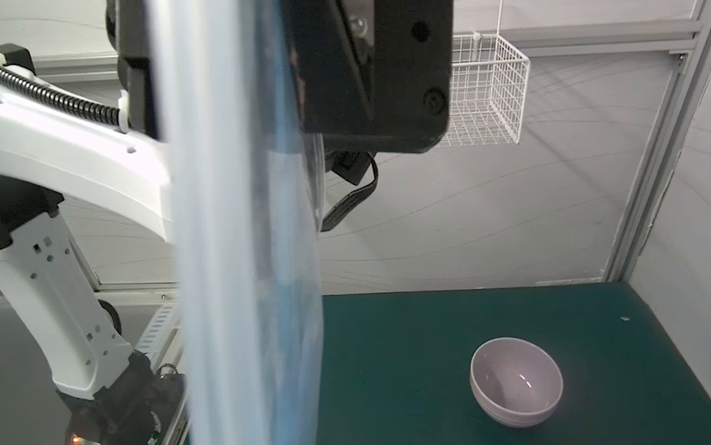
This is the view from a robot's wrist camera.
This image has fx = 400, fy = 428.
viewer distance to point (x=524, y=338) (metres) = 0.654
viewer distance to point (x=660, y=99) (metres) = 0.606
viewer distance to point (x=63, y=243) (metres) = 0.350
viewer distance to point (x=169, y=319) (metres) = 0.732
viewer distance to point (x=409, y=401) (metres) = 0.568
